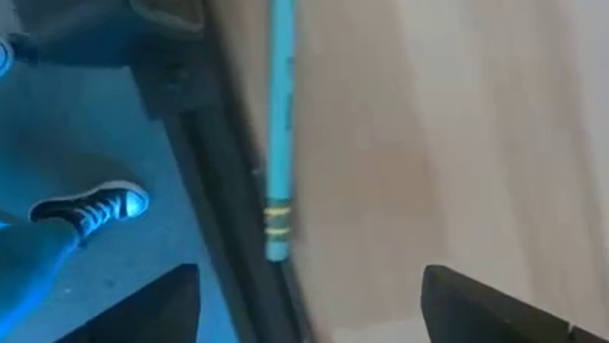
Which horizontal and vertical shift centers the end effector on the teal pencil near column 280, row 102?
A. left: 9 mm and down: 33 mm B. left: 9 mm and up: 33 mm
B.

How far away from the viewer does the teal pencil near column 280, row 102 sit?
A. 36 mm B. 146 mm C. 73 mm D. 294 mm
B.

